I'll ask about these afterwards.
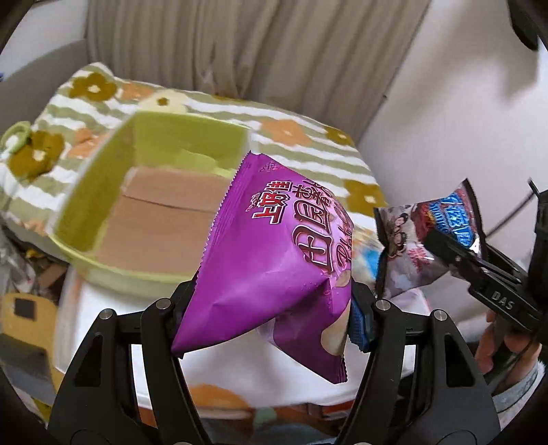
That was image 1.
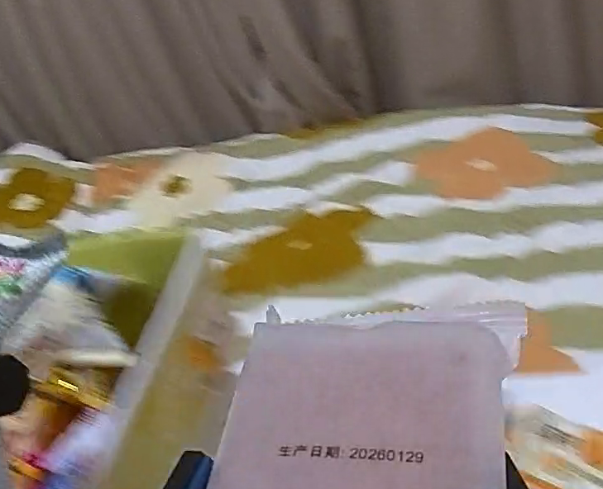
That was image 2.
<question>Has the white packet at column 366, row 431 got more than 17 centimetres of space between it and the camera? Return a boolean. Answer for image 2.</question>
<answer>False</answer>
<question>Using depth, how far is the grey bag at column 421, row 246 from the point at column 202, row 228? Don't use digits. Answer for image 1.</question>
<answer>Thirty-four centimetres</answer>
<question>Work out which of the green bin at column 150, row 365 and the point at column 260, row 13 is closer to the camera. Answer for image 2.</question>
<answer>The green bin at column 150, row 365</answer>
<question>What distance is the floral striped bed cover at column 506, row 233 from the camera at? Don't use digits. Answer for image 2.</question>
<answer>Seventy-eight centimetres</answer>
